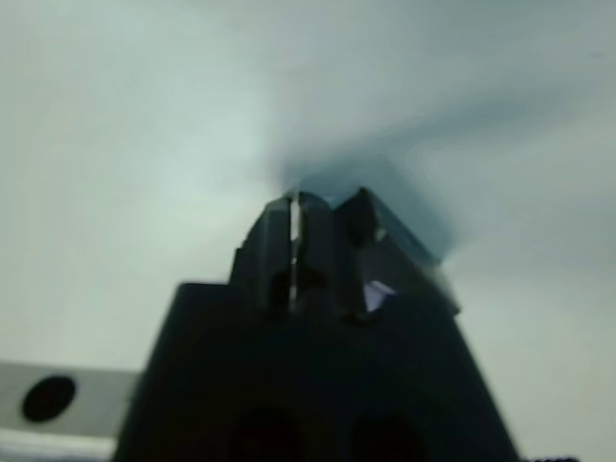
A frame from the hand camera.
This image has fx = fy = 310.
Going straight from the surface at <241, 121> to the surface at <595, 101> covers 12 cm.
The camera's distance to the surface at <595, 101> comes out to 10 cm.
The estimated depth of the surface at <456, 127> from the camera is 11 cm.
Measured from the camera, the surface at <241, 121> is 11 cm away.
